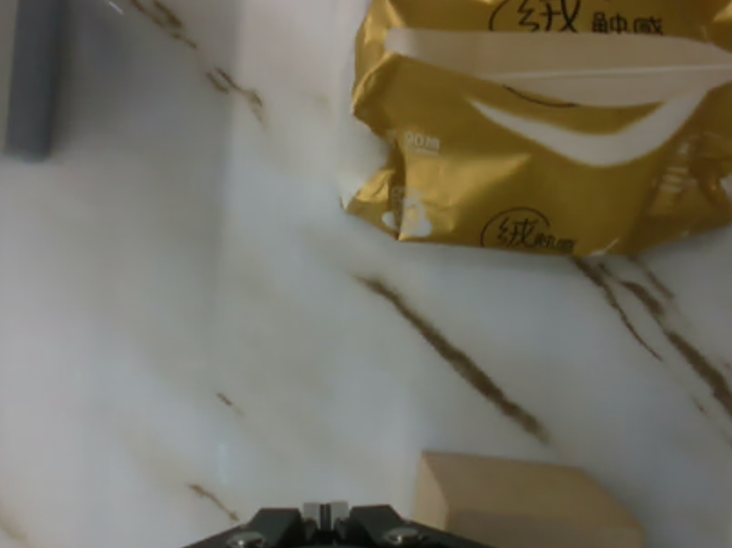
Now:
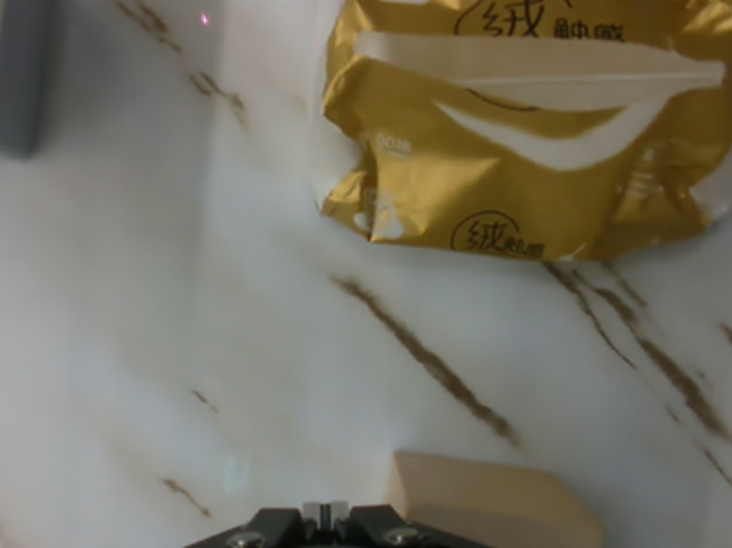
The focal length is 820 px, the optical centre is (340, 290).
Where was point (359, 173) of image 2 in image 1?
[387, 172]
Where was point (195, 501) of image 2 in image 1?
[223, 505]
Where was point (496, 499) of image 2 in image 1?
[532, 500]
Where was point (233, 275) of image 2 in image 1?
[255, 276]
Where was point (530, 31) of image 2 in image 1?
[568, 26]
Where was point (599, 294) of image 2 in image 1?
[626, 287]
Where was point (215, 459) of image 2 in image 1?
[241, 463]
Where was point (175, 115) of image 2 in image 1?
[192, 113]
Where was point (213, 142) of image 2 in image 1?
[232, 141]
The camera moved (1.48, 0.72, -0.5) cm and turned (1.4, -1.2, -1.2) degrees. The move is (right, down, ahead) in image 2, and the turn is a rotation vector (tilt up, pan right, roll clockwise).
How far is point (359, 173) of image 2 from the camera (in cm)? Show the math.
In image 1: (387, 172)
Lens distortion: small
With the camera's turn undone = (387, 172) rotated by (-1.4, 1.2, 1.2) degrees = (406, 193)
Shift in x = 406 − 359 = 47 px
Pixels from centre = 406 − 340 = 66 px
Depth = (focal length × move right − pixels from centre × move ahead) ÷ shift = (820 × 1.48 − 66 × (-0.5)) ÷ 47 = (1213.6 − (-33)) ÷ 47 = 1246.6 ÷ 47 = 26.5 cm
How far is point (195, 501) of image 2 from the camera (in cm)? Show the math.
In image 1: (223, 505)
Lens distortion: small
With the camera's turn undone = (223, 505) rotated by (-1.4, 1.2, 1.2) degrees = (235, 524)
Shift in x = 235 − 195 = 40 px
Pixels from centre = 235 − 340 = -105 px
Depth = (focal length × move right − pixels from centre × move ahead) ÷ shift = (820 × 1.48 − (-105) × (-0.5)) ÷ 40 = (1213.6 − 52.5) ÷ 40 = 1161.1 ÷ 40 = 29.0 cm
